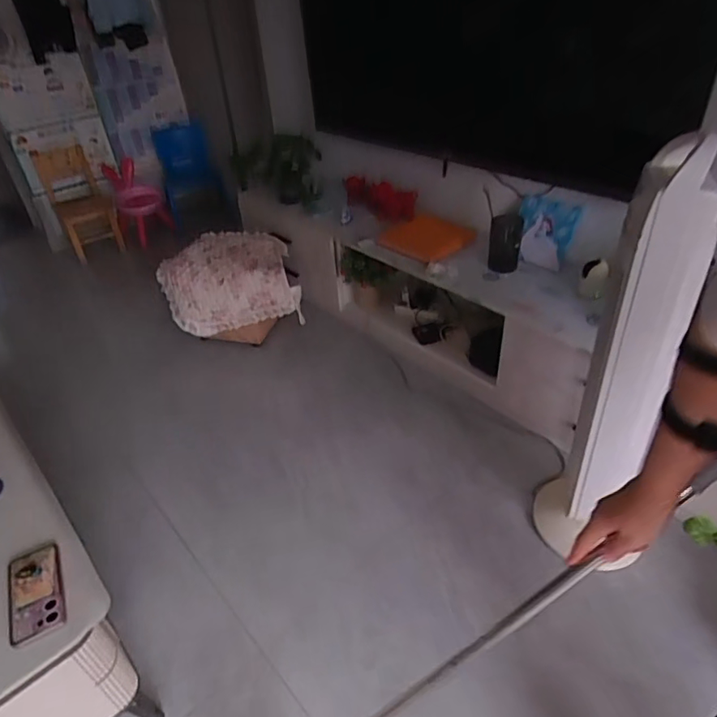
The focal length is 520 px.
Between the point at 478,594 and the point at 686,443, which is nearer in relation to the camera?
the point at 686,443

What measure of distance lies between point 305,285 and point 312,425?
0.597m

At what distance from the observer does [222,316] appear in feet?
6.034

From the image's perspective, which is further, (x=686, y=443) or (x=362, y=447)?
(x=362, y=447)

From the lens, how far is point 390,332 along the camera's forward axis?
6.060 feet

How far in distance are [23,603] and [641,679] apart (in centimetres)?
121.6

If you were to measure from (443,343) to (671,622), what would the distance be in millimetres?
968

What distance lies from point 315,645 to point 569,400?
888 mm

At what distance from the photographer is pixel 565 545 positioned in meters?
1.296

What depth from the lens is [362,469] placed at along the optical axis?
5.278 feet

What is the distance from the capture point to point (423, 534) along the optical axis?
141.6cm

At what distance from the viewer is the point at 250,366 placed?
76.73 inches

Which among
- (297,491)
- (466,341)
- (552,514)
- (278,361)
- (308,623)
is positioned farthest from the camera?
(278,361)

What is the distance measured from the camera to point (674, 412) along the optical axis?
50.3 centimetres

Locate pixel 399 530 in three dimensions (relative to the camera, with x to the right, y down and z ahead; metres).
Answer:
(0.113, 0.473, 1.436)

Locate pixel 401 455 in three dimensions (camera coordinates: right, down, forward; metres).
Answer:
(0.135, 0.307, 1.650)

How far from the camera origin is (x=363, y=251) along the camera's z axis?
1.776 meters

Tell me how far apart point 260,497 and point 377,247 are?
0.888 m

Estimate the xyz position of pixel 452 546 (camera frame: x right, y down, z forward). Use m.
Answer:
(0.246, 0.494, 1.370)

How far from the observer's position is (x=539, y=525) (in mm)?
1351

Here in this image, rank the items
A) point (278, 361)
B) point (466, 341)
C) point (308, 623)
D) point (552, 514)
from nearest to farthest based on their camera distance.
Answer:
point (308, 623) < point (552, 514) < point (466, 341) < point (278, 361)

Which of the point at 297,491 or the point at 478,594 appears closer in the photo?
the point at 478,594

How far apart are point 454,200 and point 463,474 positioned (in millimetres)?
885
